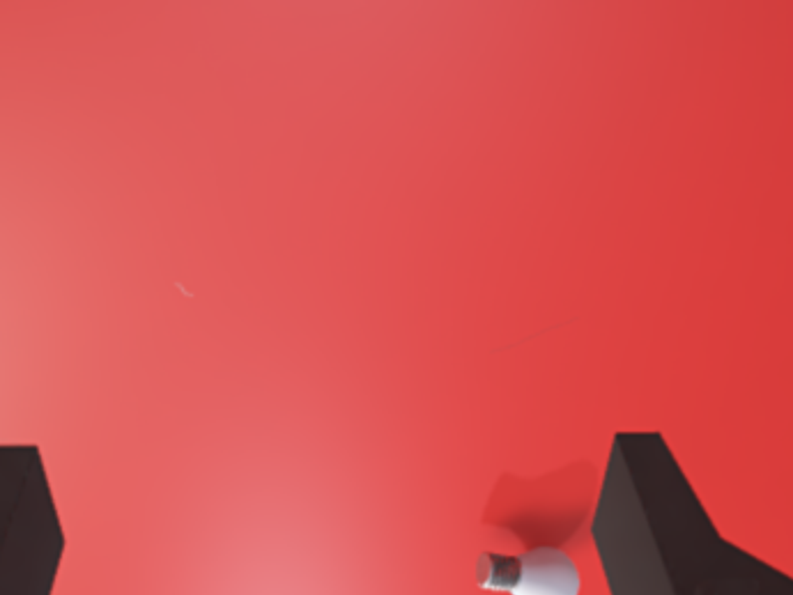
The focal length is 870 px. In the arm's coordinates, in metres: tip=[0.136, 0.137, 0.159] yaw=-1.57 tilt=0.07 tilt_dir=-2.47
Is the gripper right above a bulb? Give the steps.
Bulb: pixel (532, 577)
Spot straight below the gripper: (305, 147)
Error right in the picture ≈ 0.073 m
Error up in the picture ≈ -0.165 m
Picture right, in the arm's axes = (cos(yaw), sin(yaw)) = (cos(-1.57), sin(-1.57)) = (0.001, -1.000)
Picture up, in the arm's axes = (-sin(yaw), cos(yaw)) = (1.000, 0.001)
Move = error right * picture right + error up * picture up = 0.073 * (0.001, -1.000) + (-0.165) * (1.000, 0.001) = (-0.165, -0.073) m
Target = tip + move = (0.136, 0.137) + (-0.165, -0.073) = (-0.029, 0.064) m
Distance to move = sqrt((-0.165)^2 + (-0.073)^2) = 0.180 m
Lined up (within 0.02 m)? 0.180 >= 0.02, so no
